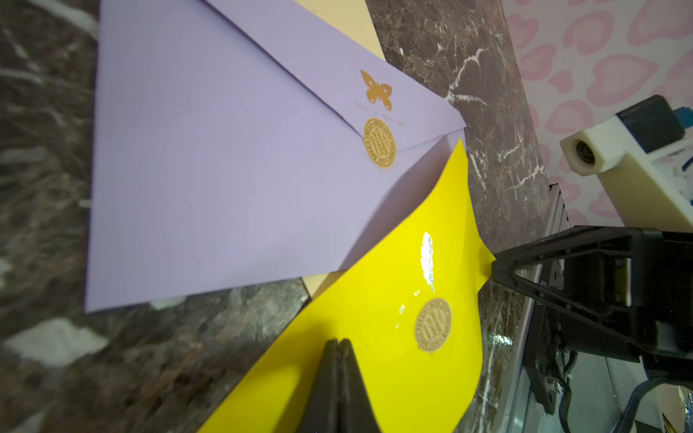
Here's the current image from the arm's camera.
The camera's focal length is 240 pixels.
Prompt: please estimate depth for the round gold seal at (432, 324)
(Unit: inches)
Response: It's roughly 5.0 in from the lens.

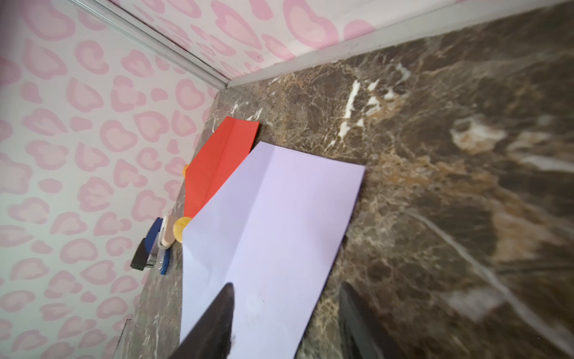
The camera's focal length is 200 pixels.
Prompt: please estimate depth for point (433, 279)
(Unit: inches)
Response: It's roughly 3.0 in from the lens.

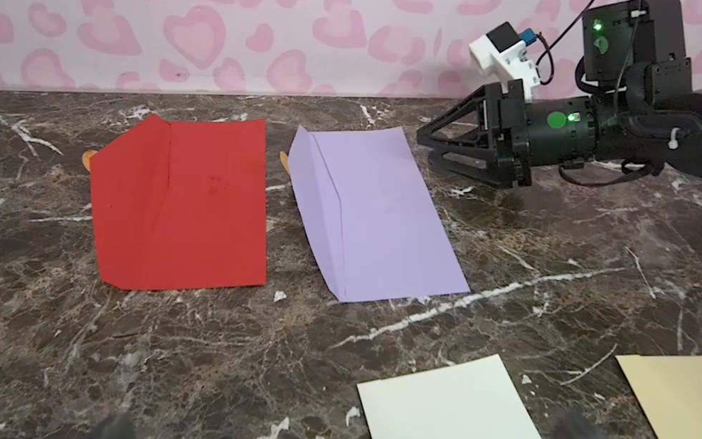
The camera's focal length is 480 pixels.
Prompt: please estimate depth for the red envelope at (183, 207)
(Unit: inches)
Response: It's roughly 16.9 in from the lens.

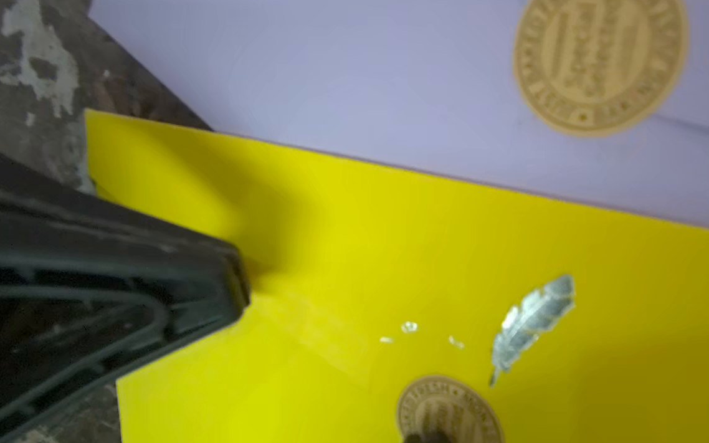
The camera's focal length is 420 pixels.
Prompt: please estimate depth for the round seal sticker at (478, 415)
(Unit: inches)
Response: It's roughly 3.4 in from the lens.

